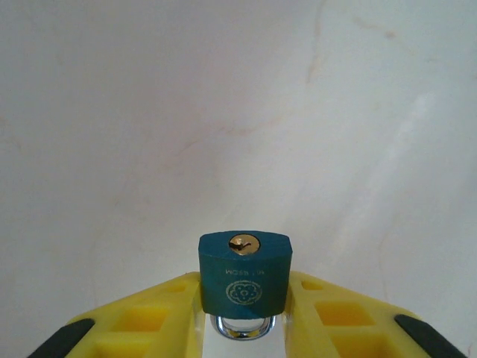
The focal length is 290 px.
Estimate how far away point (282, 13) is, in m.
0.134
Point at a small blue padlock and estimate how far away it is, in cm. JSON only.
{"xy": [244, 264], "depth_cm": 7.3}
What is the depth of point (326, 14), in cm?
13.5
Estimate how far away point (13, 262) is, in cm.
14.2
